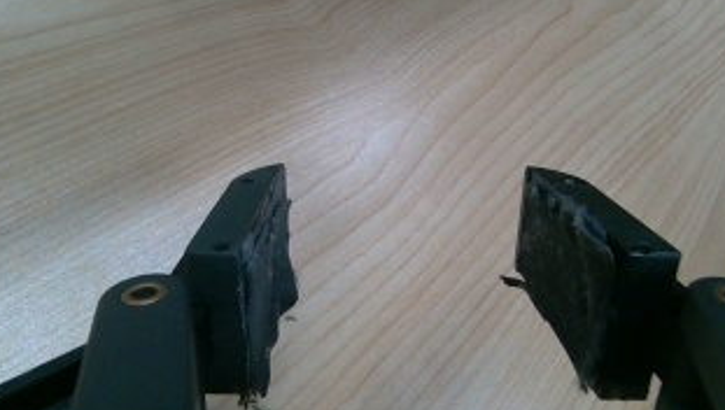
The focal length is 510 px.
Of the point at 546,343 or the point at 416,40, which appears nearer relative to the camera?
the point at 546,343

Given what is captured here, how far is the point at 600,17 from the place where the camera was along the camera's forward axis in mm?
265

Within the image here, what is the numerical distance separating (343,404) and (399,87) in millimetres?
115

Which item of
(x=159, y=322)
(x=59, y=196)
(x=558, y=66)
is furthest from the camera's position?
(x=558, y=66)

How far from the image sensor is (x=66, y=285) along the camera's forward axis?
12.6 cm

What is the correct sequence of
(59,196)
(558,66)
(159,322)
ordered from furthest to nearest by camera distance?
(558,66), (59,196), (159,322)

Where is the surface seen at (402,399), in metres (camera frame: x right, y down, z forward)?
(0.011, 0.056, 0.146)

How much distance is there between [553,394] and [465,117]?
105 mm

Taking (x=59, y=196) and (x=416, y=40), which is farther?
(x=416, y=40)

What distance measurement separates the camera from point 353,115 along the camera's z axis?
0.591ft

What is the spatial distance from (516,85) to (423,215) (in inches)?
3.35

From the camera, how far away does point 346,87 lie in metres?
0.184

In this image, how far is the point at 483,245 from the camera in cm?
17.9

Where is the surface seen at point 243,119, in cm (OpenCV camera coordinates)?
(-3.8, -2.8, 16.3)

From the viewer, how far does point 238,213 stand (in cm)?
8.3

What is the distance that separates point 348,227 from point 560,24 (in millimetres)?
166

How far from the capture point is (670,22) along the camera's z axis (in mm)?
291

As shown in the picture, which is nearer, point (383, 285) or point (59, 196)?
point (59, 196)

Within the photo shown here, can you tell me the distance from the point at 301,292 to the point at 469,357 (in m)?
0.057

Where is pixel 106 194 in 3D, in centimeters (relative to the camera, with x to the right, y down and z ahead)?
(-7.1, -0.3, 13.8)

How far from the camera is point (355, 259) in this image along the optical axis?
15.8 centimetres

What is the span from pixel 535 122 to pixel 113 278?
17.0cm

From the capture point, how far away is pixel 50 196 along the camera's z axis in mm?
132
